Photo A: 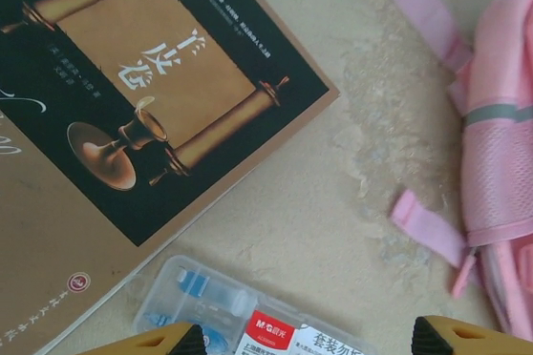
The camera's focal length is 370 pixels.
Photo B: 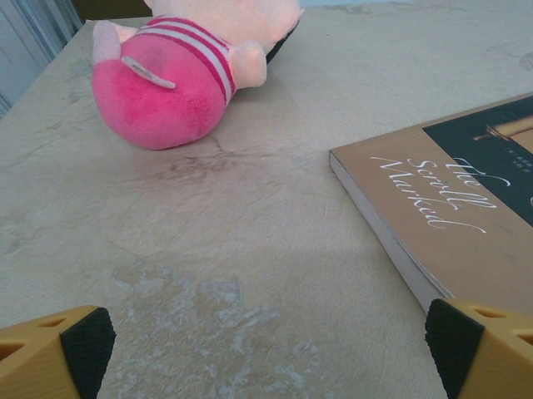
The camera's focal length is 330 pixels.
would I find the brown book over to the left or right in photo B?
Right.
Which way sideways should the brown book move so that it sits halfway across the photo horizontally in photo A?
Right.
